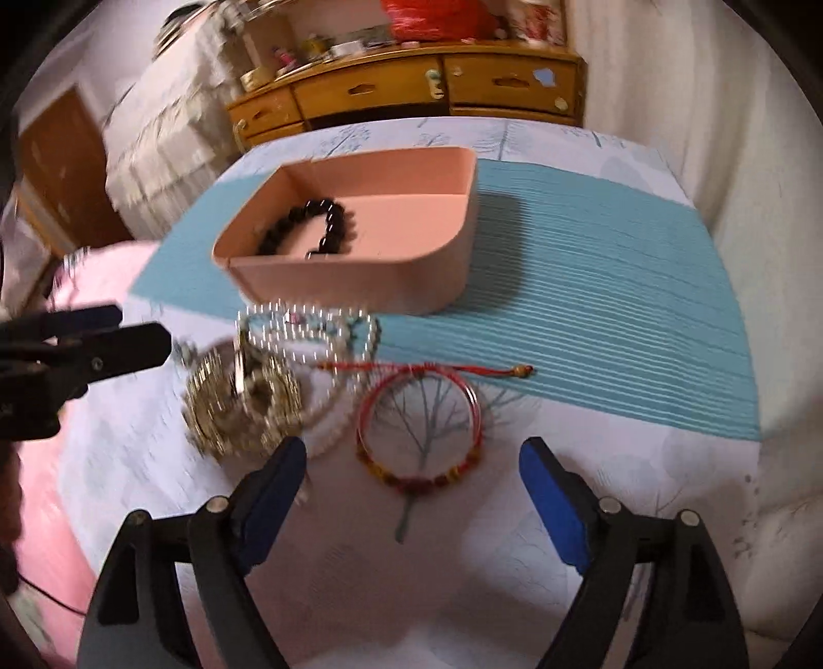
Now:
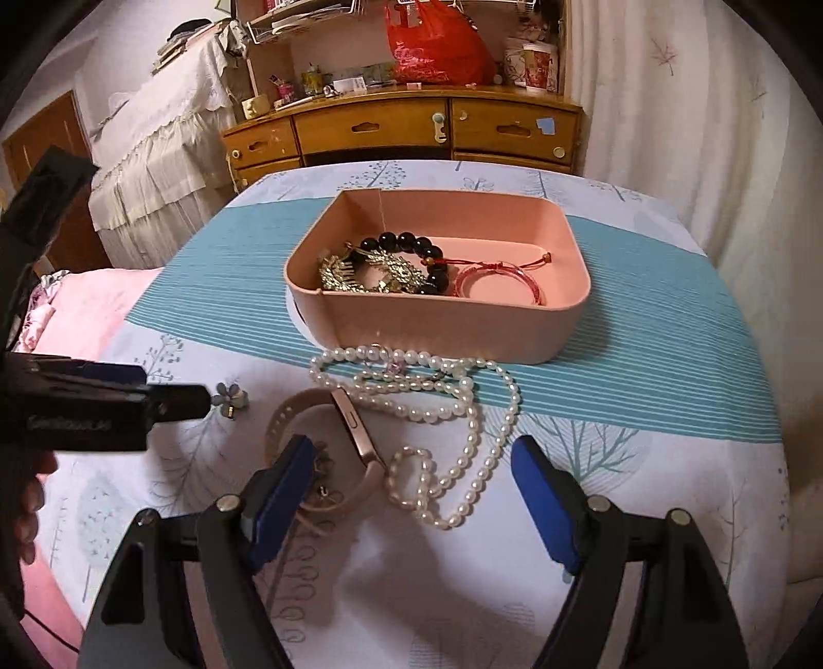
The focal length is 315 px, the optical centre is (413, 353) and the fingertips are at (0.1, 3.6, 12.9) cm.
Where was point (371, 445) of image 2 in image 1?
[247, 385]
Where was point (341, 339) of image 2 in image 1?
[258, 298]
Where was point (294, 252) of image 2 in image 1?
[227, 228]
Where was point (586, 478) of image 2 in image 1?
[441, 440]
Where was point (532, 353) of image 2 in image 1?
[406, 304]
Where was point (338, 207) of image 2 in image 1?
[276, 181]
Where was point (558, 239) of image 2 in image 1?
[461, 187]
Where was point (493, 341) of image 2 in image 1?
[372, 293]
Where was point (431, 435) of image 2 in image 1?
[306, 378]
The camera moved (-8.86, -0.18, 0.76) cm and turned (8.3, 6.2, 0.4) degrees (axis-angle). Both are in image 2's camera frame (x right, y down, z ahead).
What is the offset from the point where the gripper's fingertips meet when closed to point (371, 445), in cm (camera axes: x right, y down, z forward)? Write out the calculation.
In image 1: (247, 385)
Lens distortion: too large to triangulate
Depth ~ 13.0 cm
Right of the camera = (x - centre x) * depth / focal length = (371 - 413) * 13.0 / 315 = -1.7 cm
Down from the camera = (y - centre y) * depth / focal length = (445 - 353) * 13.0 / 315 = 3.8 cm
From the fingertips = (right, down, depth) - fingertips = (-1.7, 3.8, 13.0) - (0.1, 3.6, 12.9) = (-1.8, 0.2, 0.1) cm
Would closing now pinch that exact spot? yes
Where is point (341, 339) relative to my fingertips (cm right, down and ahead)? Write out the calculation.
In image 1: (258, 298)
Lens distortion: too large to triangulate
Depth ~ 18.3 cm
Right of the camera = (x - centre x) * depth / focal length = (341 - 413) * 18.3 / 315 = -4.2 cm
Down from the camera = (y - centre y) * depth / focal length = (339 - 353) * 18.3 / 315 = -0.8 cm
From the fingertips = (right, down, depth) - fingertips = (-4.2, -0.8, 18.3) - (0.1, 3.6, 12.9) = (-4.3, -4.4, 5.4) cm
Would closing now pinch that exact spot? no
